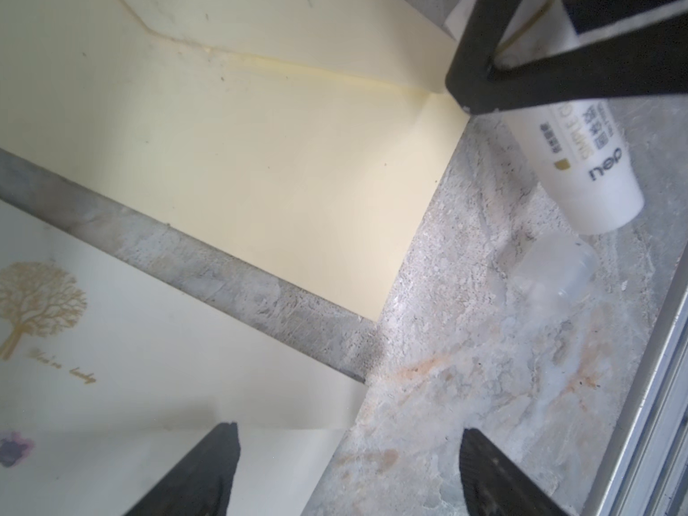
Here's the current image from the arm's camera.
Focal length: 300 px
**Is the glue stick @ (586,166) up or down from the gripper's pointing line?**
up

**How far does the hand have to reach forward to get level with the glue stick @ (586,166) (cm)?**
4.2 cm

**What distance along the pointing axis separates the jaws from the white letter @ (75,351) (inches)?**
0.8 in

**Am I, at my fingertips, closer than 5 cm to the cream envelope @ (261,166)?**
nope

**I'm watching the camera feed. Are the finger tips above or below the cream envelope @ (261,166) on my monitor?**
below

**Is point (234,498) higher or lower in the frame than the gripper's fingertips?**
lower

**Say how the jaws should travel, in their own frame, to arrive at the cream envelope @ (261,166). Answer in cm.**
left 3.1 cm, up 6.9 cm and forward 5.1 cm

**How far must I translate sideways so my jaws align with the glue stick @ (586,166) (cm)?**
right 8.1 cm

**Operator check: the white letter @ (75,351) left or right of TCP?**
left

